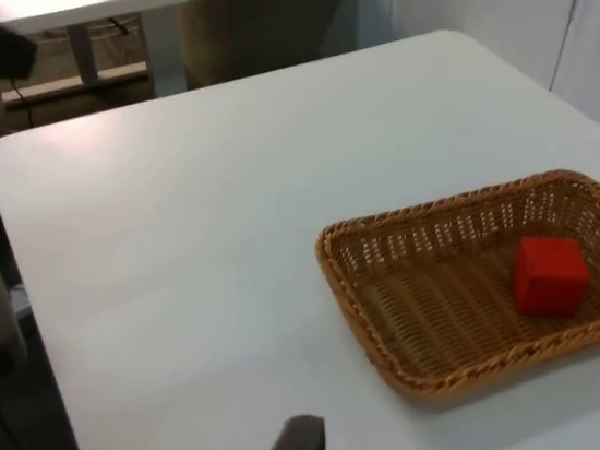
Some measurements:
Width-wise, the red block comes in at 2.5 inches.
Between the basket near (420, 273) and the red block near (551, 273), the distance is 4.8 inches.
